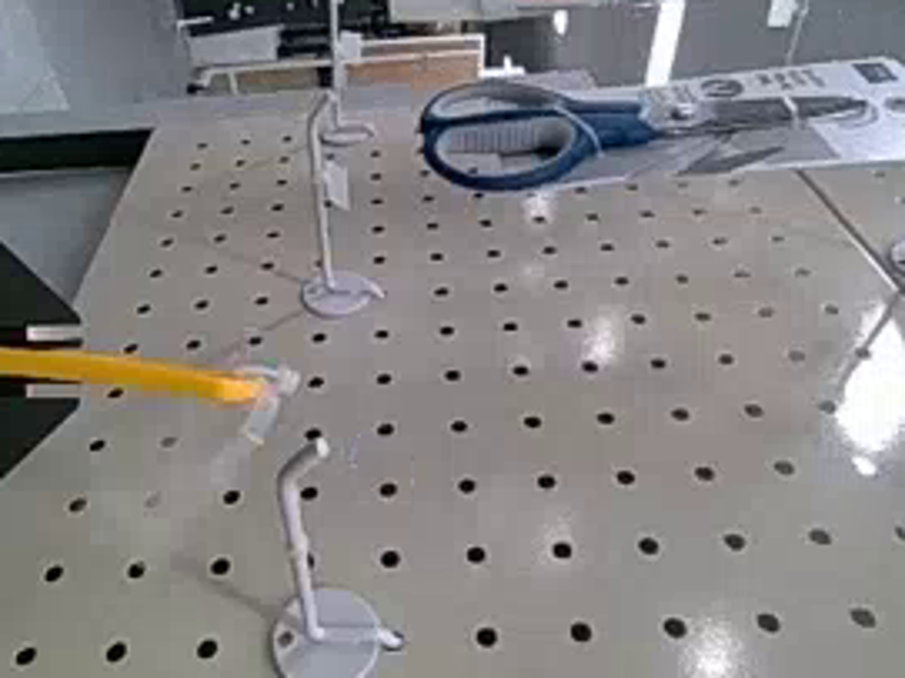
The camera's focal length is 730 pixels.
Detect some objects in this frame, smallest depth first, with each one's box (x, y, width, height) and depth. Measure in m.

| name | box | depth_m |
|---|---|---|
| white metal hook | [277, 438, 127, 213] | 0.156 |
| blue-handled scissors | [421, 80, 447, 110] | 0.284 |
| white metal hook | [301, 94, 83, 223] | 0.349 |

